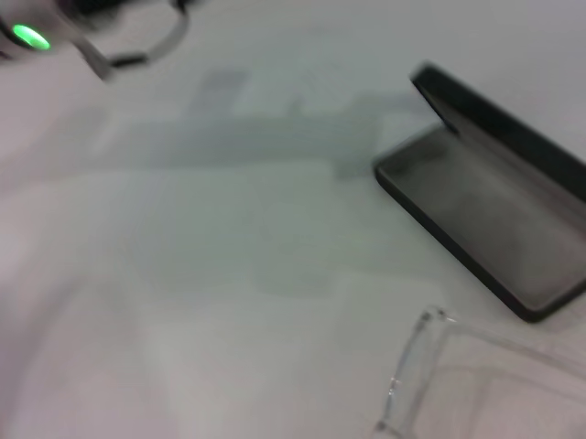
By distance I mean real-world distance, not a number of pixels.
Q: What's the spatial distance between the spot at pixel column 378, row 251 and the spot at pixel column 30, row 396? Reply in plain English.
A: Roughly 0.245 m in a straight line.
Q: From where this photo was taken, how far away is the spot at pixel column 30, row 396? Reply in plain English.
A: 0.360 m from the camera.
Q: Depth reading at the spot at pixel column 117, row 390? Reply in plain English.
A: 0.350 m from the camera.
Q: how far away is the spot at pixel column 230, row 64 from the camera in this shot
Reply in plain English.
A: Somewhere near 0.543 m.
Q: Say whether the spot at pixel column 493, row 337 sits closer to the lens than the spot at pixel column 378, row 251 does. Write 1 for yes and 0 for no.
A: 1
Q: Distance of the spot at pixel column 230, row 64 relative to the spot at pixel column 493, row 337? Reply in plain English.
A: It's about 0.359 m.
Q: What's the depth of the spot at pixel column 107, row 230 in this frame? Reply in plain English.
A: The depth is 0.440 m.
